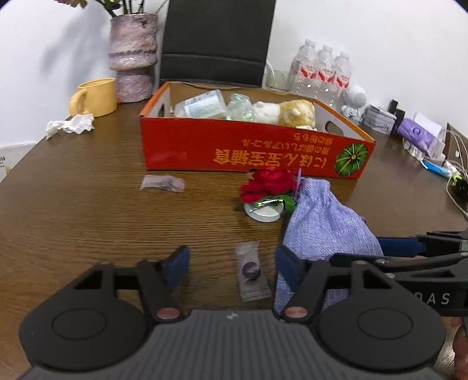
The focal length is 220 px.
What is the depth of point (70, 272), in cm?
13.9
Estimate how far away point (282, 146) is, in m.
0.262
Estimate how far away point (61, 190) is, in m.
0.211
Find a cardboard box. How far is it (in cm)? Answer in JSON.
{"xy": [174, 144], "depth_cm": 24.0}
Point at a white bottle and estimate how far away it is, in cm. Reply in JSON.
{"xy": [303, 69], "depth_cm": 52.6}
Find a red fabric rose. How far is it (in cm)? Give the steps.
Position in the image: (268, 181)
Opposite edges: (240, 190), (293, 175)
Size in the image = sqrt((293 - 240)^2 + (190 - 175)^2) = 55 px
Physical size ≈ 5.2 cm
Depth = focal length * physical size / size in the image = 220 * 5.2 / 55 = 20.8 cm
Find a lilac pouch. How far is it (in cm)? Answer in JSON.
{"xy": [410, 129], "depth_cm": 52.0}
